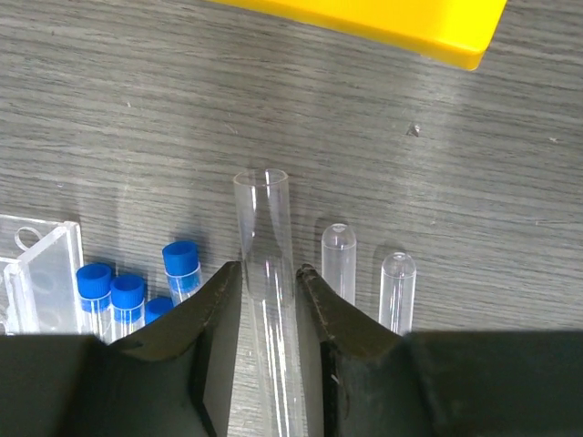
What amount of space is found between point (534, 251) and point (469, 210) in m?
0.031

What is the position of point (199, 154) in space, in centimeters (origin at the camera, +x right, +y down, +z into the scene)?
(-3.2, -2.2, 13.6)

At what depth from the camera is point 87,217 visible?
0.147 m

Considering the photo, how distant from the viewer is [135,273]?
0.515ft

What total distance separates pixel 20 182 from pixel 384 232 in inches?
5.39

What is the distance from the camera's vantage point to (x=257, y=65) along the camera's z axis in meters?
0.124

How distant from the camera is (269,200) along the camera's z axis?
139 mm

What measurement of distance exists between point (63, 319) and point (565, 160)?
19.0 cm

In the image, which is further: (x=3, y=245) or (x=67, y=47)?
(x=3, y=245)

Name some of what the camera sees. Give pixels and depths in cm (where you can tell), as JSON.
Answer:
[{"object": "rack", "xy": [403, 23], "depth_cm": 10.6}, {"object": "clear glass tube", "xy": [264, 218]}]

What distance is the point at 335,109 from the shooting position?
129mm

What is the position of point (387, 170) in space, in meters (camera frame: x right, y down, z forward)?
(0.033, -0.016, 0.137)

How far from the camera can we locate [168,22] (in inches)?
4.70

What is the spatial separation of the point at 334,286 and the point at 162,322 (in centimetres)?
7.9

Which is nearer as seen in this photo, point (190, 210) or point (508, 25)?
point (508, 25)

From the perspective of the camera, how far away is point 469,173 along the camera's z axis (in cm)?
13.7

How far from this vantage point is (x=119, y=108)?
0.427 ft
